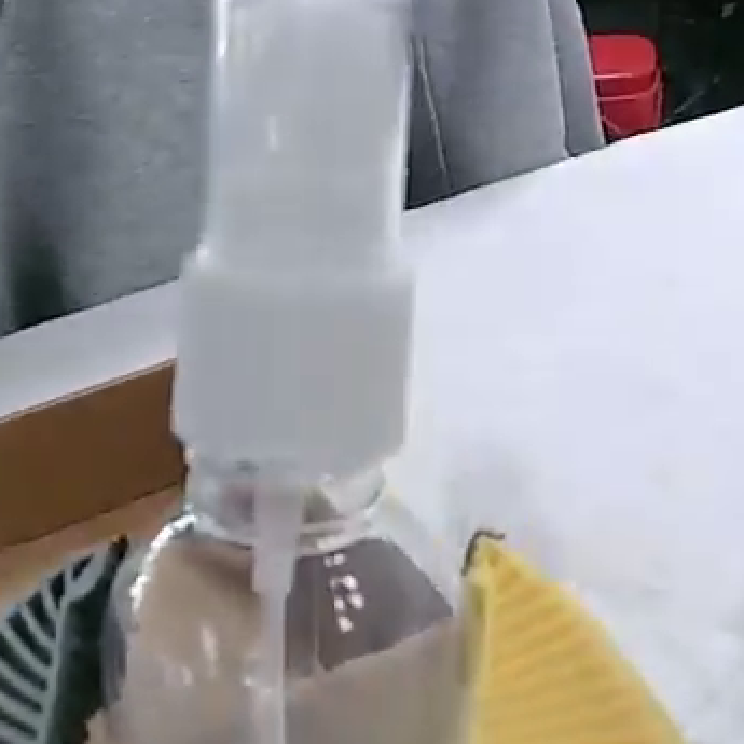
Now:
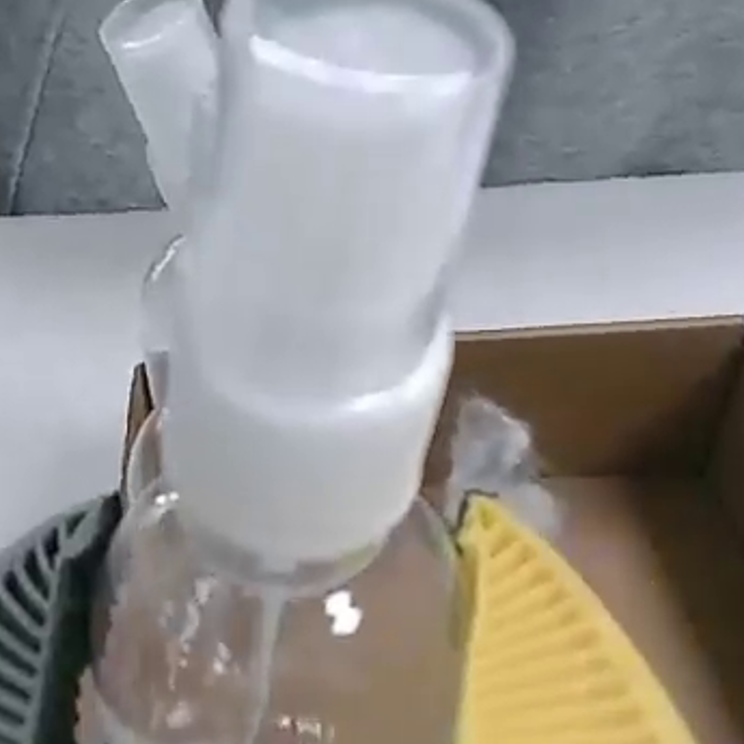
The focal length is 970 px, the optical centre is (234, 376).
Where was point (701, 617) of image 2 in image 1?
hidden
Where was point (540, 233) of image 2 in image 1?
[154, 328]
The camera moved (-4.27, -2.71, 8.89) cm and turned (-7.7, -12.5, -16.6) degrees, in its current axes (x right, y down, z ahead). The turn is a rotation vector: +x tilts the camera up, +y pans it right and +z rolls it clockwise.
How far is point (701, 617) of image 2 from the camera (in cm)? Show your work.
Match in image 1: hidden, so can't triangulate
Estimated depth ≈ 24.5 cm
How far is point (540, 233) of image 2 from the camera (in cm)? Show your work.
Match in image 1: (154, 328)
Lens distortion: small
Without the rotation = (154, 328) rotated by (7.7, 12.5, 16.6) degrees = (401, 206)
Shift in x = 401 − 540 = -139 px
Pixels from centre = 401 − 234 = 167 px
Depth = (focal length × move right − pixels from centre × move ahead) / shift = (970 × (-4.27) − 167 × 8.89) / (-139) = (-4141.9 − 1484.63) / (-139) = -5626.53 / (-139) = 40.5 cm
